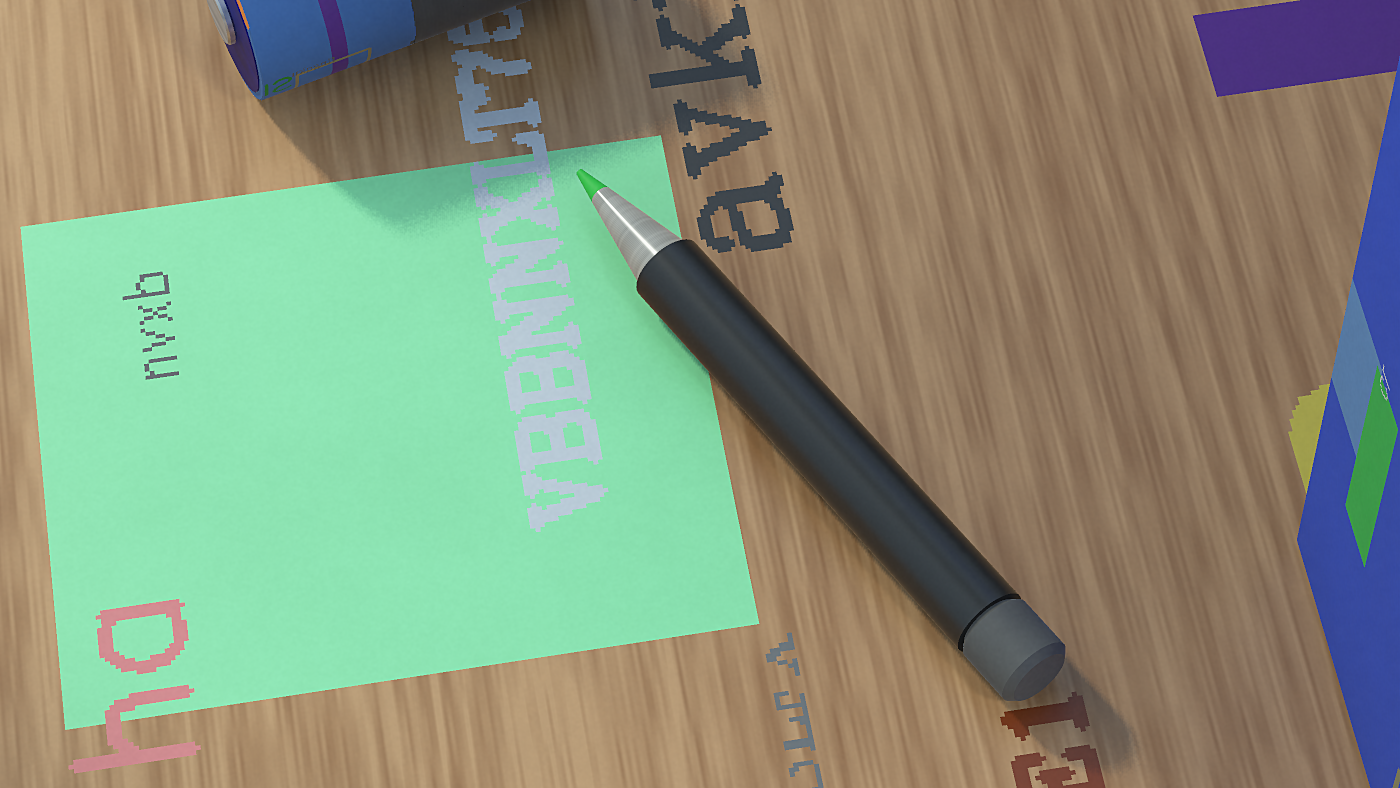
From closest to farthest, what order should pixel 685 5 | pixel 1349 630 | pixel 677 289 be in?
pixel 1349 630
pixel 677 289
pixel 685 5

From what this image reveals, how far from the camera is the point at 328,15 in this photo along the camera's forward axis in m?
0.525

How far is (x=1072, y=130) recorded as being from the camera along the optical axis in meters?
0.537

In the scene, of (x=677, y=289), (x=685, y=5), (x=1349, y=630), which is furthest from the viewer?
(x=685, y=5)

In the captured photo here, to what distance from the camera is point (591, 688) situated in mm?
491

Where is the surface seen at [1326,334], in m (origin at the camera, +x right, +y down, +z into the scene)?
(0.082, -0.008, 0.518)

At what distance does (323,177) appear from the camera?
1.753 feet

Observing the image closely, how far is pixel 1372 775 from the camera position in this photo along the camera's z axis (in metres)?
0.478

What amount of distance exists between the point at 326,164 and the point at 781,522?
0.274 ft

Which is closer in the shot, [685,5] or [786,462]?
[786,462]

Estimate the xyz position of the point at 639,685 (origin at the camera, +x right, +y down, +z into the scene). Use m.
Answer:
(-0.007, 0.036, 0.491)

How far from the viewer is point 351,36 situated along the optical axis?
529 mm

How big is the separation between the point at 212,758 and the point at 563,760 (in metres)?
0.043

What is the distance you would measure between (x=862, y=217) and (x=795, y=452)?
0.142 ft

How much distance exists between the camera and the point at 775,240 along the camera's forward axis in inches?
20.77

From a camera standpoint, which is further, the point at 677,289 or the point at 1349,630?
the point at 677,289

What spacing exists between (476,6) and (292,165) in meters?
0.033

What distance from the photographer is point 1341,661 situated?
48.5cm

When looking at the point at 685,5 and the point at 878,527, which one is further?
the point at 685,5

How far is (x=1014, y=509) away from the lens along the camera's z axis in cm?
50.4

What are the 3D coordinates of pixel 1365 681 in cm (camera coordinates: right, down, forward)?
(8.0, 3.4, 47.5)

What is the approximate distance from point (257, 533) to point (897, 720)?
0.085 m
